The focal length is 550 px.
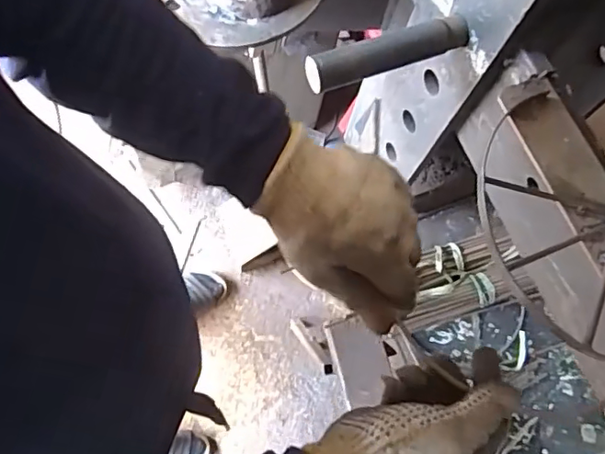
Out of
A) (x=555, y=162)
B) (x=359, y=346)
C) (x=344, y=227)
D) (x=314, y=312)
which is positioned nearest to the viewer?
(x=344, y=227)

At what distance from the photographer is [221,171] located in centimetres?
38.3

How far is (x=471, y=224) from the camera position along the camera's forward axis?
3.392 feet

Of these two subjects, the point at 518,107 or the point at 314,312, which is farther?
the point at 314,312

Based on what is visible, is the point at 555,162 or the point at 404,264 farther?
the point at 555,162

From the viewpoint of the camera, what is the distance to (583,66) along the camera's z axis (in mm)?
811

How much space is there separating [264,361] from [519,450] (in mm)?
589

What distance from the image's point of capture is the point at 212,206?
1424 mm

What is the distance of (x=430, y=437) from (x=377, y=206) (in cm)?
14.6

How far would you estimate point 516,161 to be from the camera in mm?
578

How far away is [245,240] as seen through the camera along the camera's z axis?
1406 mm

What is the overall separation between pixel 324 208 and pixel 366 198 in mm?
30

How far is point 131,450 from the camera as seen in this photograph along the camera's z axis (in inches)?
14.88

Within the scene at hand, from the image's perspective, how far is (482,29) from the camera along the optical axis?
20.07 inches

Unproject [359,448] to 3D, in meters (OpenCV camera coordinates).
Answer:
(0.035, 0.135, 0.348)

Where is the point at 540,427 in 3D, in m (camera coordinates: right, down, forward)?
(0.384, 0.325, 0.931)

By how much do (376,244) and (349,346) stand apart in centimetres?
79.7

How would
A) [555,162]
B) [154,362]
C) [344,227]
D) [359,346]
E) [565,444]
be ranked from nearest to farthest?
[344,227], [154,362], [555,162], [565,444], [359,346]

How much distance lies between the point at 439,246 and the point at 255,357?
0.543 meters

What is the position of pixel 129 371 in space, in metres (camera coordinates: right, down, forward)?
(-0.125, 0.104, 0.398)

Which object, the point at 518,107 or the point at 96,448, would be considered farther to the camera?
the point at 518,107

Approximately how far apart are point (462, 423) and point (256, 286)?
1.035 meters

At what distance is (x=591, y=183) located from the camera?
0.446 m
